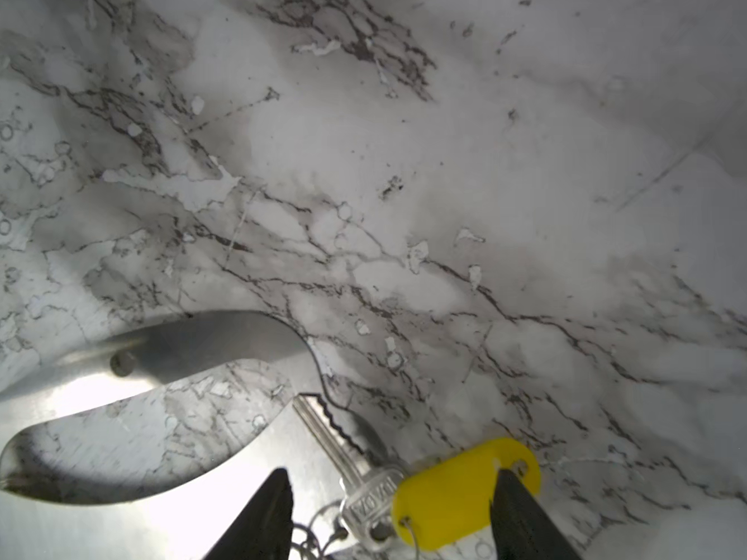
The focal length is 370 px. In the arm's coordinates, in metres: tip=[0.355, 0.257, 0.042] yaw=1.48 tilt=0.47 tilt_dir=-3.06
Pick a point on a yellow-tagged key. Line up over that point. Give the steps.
Yellow-tagged key: pixel (442, 499)
Going straight down, the gripper lands at: (398, 441)
Gap right in the picture ≈ 0.013 m
Gap up in the picture ≈ -0.014 m
Picture right, in the arm's axes = (cos(yaw), sin(yaw)) = (cos(1.48), sin(1.48)) = (0.091, 0.996)
Picture up, in the arm's axes = (-sin(yaw), cos(yaw)) = (-0.996, 0.091)
Move = gap right × picture right + gap up × picture up = 0.013 × (0.091, 0.996) + (-0.014) × (-0.996, 0.091) = (0.015, 0.012) m
Goal = tip + move = (0.355, 0.257) + (0.015, 0.012) = (0.370, 0.269) m
Distance to move = √(0.015² + 0.012²) = 0.019 m
Lined up already (within 0.02 m)? 0.019 < 0.02, so yes
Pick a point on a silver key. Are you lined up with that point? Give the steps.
Silver key: pixel (371, 483)
Going straight down, the gripper lands at: (398, 441)
Gap right in the picture ≈ -0.009 m
Gap up in the picture ≈ -0.014 m
Picture right, in the arm's axes = (cos(yaw), sin(yaw)) = (cos(1.48), sin(1.48)) = (0.091, 0.996)
Picture up, in the arm's axes = (-sin(yaw), cos(yaw)) = (-0.996, 0.091)
Move = gap right × picture right + gap up × picture up = -0.009 × (0.091, 0.996) + (-0.014) × (-0.996, 0.091) = (0.013, -0.010) m
Goal = tip + move = (0.355, 0.257) + (0.013, -0.010) = (0.368, 0.247) m
Distance to move = √(0.013² + (-0.010)²) = 0.016 m
Lined up (within 0.02 m)? 0.016 < 0.02, so yes
